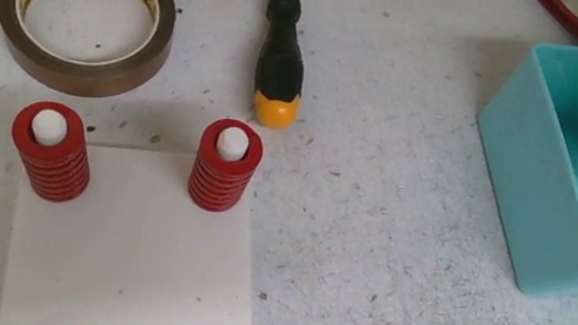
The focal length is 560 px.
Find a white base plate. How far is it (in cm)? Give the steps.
Position in the image: (125, 311)
Opposite edges: (0, 311), (249, 307)
Span in pixels = √((249 - 0)² + (311 - 307)²) = 249 px
Real span ≈ 11.8 cm
Distance from the camera = focal length · real span / span in pixels = 560 · 11.8 / 249 = 26.5 cm
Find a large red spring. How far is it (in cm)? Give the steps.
Position in the image: (48, 132)
Opposite edges: (22, 159), (85, 143)
Span in pixels = √((85 - 22)² + (159 - 143)²) = 65 px
Real span ≈ 2.6 cm
Distance from the camera = focal length · real span / span in pixels = 560 · 2.6 / 65 = 22.4 cm
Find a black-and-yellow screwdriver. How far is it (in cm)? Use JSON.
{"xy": [277, 75], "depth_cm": 32.8}
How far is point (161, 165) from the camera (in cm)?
30.4
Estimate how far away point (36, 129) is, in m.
0.23
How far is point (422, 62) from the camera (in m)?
0.40
